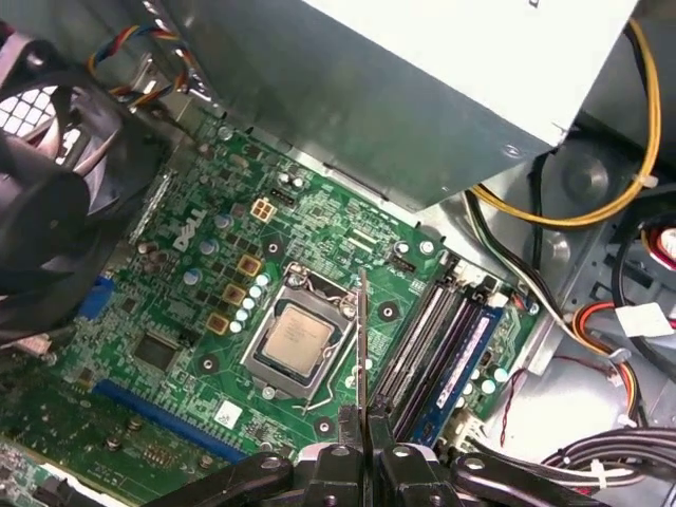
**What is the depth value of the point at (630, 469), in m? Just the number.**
0.19

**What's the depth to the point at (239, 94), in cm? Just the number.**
20

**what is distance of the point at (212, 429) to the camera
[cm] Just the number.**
24

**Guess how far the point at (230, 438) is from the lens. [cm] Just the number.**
24

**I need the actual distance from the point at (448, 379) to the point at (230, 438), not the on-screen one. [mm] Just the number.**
126

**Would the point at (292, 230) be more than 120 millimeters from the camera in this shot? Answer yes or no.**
Yes.

